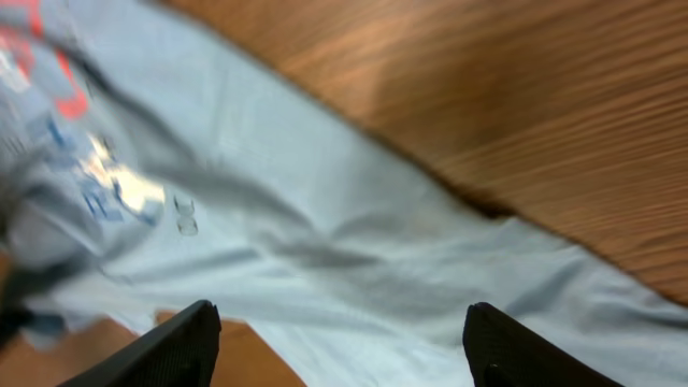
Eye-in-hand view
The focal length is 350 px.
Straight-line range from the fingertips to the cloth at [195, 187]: 204 mm.
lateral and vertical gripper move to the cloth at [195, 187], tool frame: 111 mm left / 35 mm down.
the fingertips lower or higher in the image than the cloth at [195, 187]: Lower.
